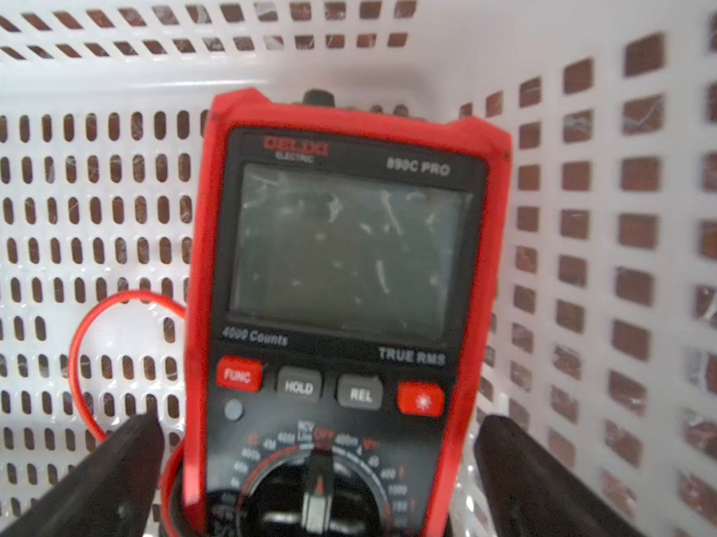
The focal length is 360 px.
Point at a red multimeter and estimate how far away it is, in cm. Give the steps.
Position in the image: (352, 209)
Edge pixels: (188, 308), (484, 346)
Size in the image = sqrt((484 - 188)**2 + (346 - 308)**2) = 298 px
True size ~ 7.8 cm
Distance = focal length * true size / size in the image = 360 * 7.8 / 298 = 9.4 cm
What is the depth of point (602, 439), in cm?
7.6
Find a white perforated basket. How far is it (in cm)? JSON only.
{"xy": [33, 39], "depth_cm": 12.0}
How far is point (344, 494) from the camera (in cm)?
9.3
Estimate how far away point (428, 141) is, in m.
0.090
